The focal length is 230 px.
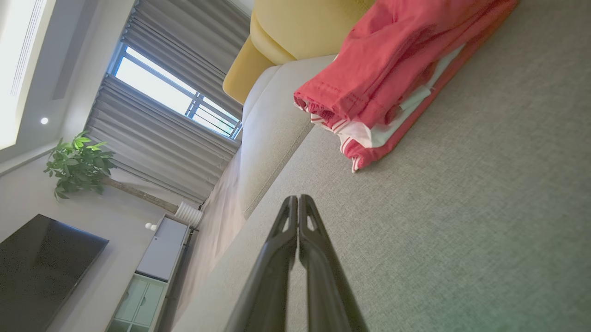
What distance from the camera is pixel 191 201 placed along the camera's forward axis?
4011 mm

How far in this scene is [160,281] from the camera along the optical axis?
7.268 ft

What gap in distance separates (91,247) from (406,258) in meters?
3.13

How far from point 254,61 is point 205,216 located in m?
2.12

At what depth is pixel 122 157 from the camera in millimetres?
3540

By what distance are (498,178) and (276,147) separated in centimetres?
54.2

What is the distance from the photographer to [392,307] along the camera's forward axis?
143 mm

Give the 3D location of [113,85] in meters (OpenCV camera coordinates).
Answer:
(-2.603, -1.402, 3.153)

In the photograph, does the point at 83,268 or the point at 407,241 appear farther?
the point at 83,268

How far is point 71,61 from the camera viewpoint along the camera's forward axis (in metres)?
2.77

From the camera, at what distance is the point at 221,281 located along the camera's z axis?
39.0 cm

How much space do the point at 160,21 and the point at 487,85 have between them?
395.1 centimetres

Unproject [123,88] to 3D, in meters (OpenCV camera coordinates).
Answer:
(-2.464, -1.369, 3.184)

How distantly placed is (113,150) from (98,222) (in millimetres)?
1387

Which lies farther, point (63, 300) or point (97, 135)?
point (97, 135)

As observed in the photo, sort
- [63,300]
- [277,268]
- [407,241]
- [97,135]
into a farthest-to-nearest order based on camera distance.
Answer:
1. [97,135]
2. [63,300]
3. [407,241]
4. [277,268]

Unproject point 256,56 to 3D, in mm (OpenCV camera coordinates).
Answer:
(-435, -1395, 2465)

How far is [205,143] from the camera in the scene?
3689 mm

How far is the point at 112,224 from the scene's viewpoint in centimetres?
273.2

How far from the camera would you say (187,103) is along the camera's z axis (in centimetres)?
352.2

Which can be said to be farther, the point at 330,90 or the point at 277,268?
the point at 330,90

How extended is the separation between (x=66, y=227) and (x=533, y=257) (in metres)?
3.36

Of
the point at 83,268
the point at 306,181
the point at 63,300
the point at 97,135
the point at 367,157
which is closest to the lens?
the point at 367,157
